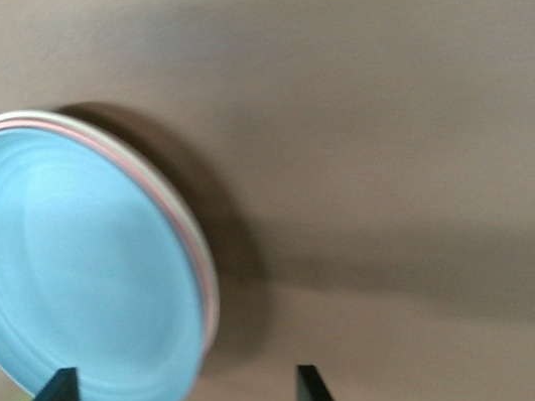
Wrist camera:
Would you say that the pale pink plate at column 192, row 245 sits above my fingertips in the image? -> yes
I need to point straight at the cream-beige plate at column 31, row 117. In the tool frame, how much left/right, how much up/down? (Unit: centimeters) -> left: 8.8, then up: 11.5
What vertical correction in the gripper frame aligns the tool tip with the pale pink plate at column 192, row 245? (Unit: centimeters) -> up: 4.7
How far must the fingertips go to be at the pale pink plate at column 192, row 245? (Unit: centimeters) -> 6.7
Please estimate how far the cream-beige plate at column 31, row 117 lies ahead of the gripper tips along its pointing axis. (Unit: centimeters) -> 6.0
